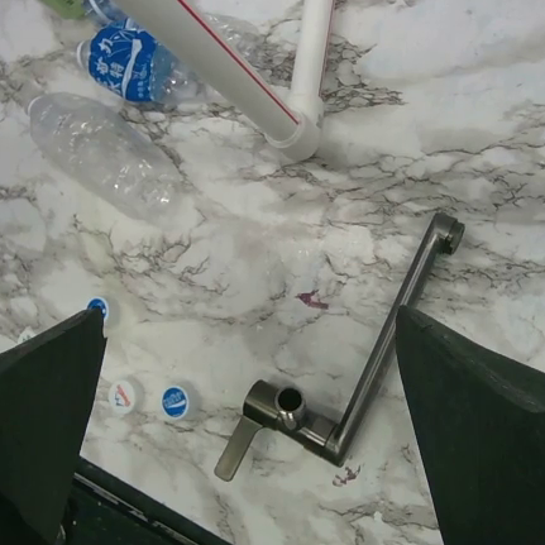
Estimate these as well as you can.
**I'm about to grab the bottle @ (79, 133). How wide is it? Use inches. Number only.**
3.1

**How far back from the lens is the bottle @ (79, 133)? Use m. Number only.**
0.525

